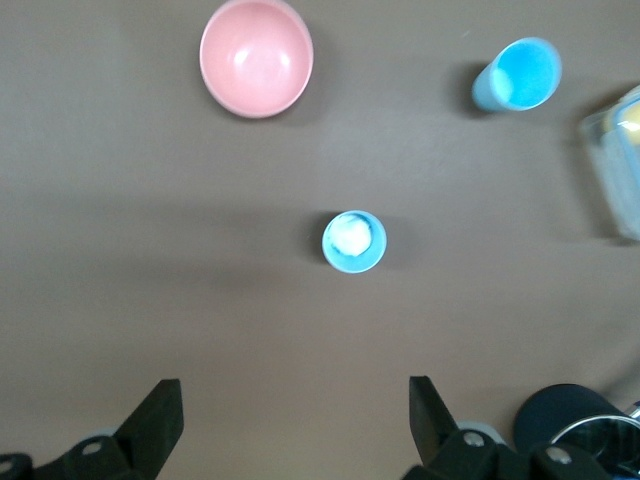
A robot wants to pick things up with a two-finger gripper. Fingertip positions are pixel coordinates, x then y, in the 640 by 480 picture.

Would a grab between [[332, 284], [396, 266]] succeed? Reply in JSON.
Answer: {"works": false, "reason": "slips"}

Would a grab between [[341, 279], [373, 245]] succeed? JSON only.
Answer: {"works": false, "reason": "finger_hits_object"}

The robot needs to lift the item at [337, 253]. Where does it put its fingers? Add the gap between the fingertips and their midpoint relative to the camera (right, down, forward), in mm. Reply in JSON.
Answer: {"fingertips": [[335, 269], [382, 220]], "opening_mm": 90, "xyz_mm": [47, 5, 509]}

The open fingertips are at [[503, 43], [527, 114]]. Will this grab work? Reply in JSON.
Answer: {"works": true}

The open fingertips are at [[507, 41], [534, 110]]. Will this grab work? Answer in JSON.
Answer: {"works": true}

